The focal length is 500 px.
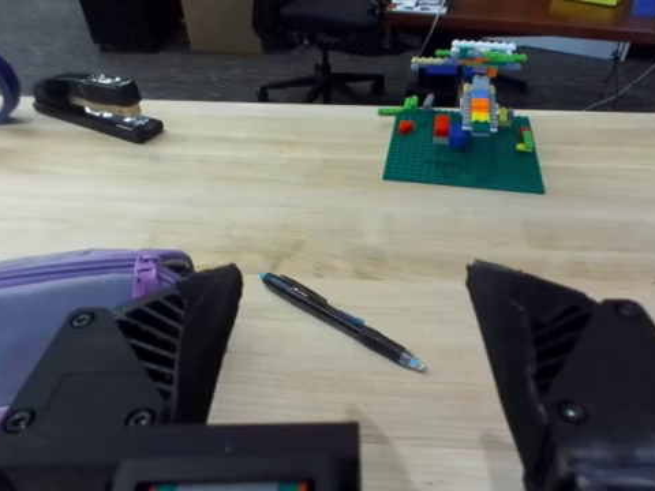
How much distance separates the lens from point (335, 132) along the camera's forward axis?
583 millimetres

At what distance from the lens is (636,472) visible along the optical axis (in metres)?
0.096

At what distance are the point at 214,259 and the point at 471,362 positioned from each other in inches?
8.75

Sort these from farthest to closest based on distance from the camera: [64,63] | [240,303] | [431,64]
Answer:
[64,63] > [431,64] > [240,303]

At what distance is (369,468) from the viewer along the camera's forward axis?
28.7cm

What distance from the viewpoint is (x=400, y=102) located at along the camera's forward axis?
2.487 meters

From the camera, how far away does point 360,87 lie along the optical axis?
2.611 meters

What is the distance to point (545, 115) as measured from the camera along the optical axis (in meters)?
0.605

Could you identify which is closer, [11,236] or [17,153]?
[11,236]

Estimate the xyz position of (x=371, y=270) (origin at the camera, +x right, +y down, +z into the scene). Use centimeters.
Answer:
(3.7, 2.1, 40.8)

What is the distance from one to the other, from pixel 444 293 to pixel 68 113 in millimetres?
504

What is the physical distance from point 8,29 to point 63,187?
151.94 inches

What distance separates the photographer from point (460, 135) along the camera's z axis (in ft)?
1.728

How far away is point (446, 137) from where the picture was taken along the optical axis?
0.540 meters

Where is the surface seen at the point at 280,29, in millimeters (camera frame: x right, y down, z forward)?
(-198, -918, 2114)

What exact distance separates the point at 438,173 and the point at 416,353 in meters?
0.225

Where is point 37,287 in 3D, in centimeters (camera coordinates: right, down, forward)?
(-15.7, 2.3, 27.9)

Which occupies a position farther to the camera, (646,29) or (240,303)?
(646,29)

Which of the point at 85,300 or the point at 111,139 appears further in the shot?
the point at 111,139

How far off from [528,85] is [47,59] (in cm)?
284.3

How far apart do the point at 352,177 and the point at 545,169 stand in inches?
7.94

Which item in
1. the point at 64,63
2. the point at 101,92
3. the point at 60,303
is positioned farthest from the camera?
the point at 64,63

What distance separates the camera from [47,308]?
28.3cm
